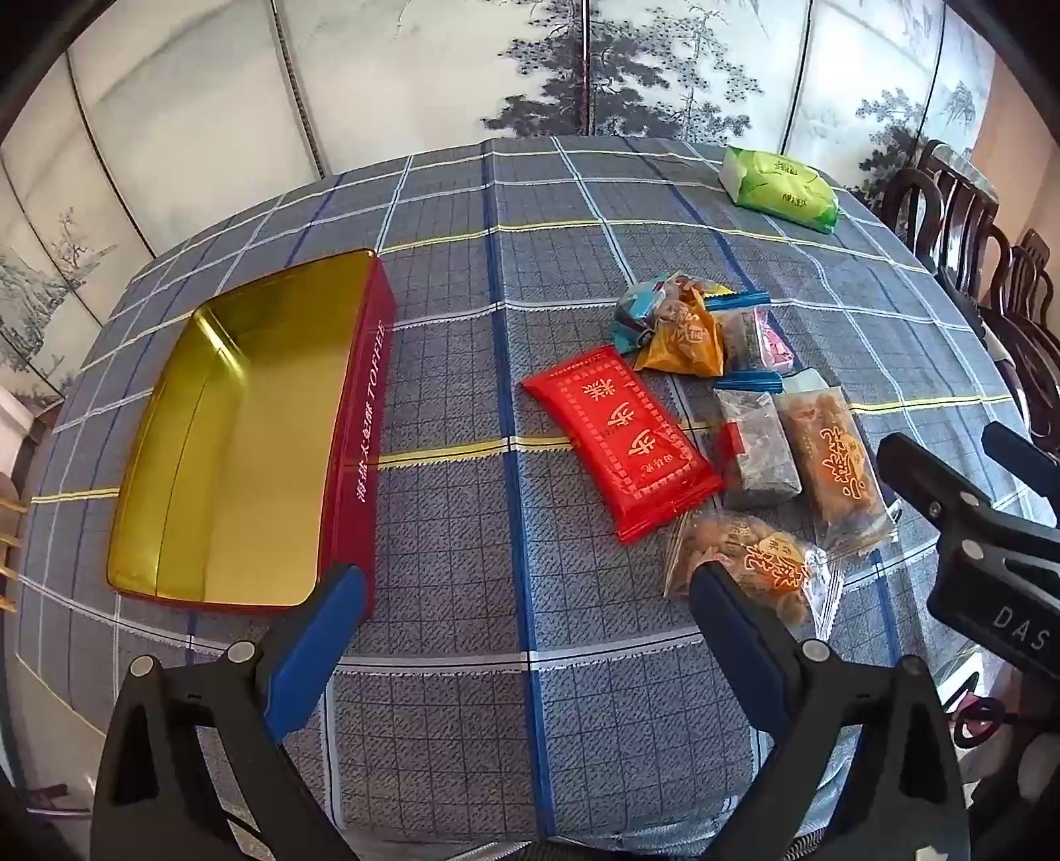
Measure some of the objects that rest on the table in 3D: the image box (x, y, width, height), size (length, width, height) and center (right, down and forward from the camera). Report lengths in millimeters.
clear plastic snack bag: [715, 389, 87, 121], [60, 40, 26], [114, 11, 192] mm
orange snack package: [635, 279, 89, 99], [84, 47, 34], [101, -66, 235] mm
blue snack package: [611, 277, 55, 77], [29, 26, 40], [65, -66, 233] mm

